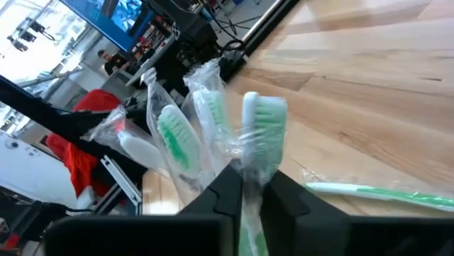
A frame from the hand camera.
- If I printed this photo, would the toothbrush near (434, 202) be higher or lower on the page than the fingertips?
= lower
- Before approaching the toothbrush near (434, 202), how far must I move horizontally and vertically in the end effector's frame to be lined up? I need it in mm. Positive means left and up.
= (-131, -46)
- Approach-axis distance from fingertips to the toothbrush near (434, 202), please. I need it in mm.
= 34
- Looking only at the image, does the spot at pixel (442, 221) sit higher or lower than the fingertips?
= lower
